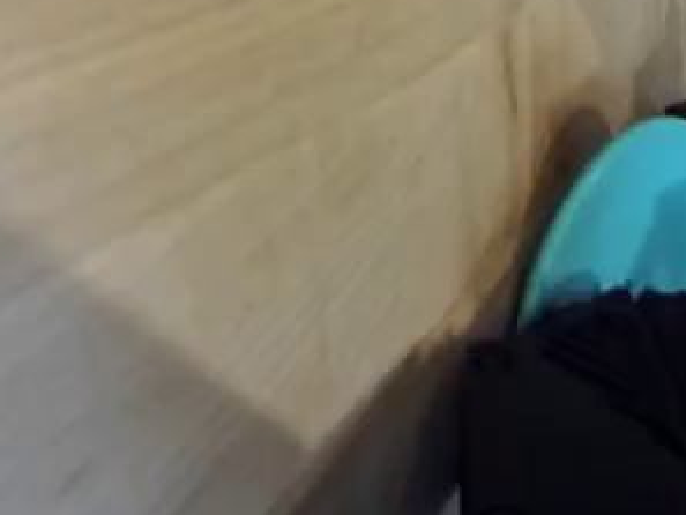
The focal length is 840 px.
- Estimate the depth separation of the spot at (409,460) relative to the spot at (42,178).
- The spot at (409,460) sits 2.9 inches further back.
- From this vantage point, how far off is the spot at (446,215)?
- I'd estimate 5.9 inches.
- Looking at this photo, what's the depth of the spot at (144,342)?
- About 3.5 inches from the camera.
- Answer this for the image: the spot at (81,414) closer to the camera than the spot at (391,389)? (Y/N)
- Y
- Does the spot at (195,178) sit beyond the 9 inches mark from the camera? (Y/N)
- N
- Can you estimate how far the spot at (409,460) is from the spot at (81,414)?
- About 3.1 inches.
